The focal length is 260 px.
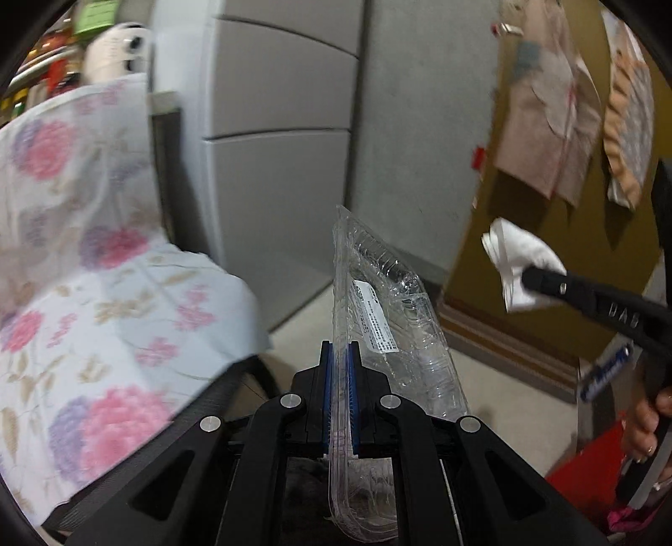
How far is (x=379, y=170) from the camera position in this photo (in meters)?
0.840

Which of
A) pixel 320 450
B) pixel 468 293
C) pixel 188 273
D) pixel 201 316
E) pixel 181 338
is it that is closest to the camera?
pixel 320 450

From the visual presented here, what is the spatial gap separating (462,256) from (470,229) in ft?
0.330

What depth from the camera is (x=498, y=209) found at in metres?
0.653

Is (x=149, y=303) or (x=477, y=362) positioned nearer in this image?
(x=149, y=303)

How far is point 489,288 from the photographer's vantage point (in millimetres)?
792

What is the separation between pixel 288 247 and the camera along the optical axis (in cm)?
73.1

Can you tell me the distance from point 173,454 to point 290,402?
0.136ft

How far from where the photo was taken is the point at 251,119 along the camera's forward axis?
43.5cm

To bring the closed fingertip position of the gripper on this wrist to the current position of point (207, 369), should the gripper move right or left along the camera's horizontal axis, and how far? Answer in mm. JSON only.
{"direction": "left", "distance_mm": 104}

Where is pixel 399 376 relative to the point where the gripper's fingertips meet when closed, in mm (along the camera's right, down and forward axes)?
(39, 23, 24)

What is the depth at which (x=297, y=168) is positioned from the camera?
2.036 ft

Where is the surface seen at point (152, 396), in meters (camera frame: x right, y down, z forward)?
(-0.149, 0.088, 0.154)

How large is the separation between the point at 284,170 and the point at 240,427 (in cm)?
62.1

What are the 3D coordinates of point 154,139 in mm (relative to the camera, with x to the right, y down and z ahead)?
(-401, -321, 390)

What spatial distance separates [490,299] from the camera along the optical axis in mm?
807

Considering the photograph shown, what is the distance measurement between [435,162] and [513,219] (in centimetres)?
30.3

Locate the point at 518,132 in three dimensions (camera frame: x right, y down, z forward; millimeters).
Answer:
(442, -379, 437)

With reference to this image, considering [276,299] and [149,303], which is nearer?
[149,303]

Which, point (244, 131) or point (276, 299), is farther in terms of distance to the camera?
point (276, 299)

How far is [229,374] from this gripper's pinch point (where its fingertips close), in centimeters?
11.0

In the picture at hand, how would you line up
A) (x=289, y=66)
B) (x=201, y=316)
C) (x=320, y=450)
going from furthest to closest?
(x=289, y=66) > (x=201, y=316) > (x=320, y=450)

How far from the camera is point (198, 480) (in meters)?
0.041

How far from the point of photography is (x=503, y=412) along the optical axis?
619 millimetres

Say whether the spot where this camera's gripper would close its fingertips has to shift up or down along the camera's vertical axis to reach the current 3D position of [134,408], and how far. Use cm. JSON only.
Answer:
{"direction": "down", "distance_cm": 6.3}

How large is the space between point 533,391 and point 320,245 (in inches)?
36.82
